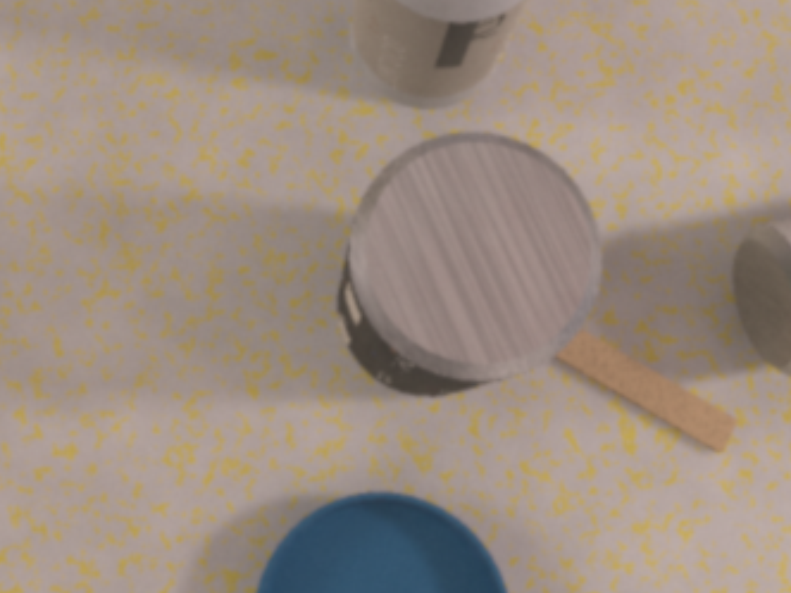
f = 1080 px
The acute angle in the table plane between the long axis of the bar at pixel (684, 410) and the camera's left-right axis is 30°.
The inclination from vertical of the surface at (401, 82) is 0°.
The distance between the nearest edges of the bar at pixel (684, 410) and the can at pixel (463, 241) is 1.4 cm.
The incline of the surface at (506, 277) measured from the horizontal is 0°.
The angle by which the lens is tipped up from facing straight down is 9°.
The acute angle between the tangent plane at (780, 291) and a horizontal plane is 89°.
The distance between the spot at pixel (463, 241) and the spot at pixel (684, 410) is 15.6 cm.
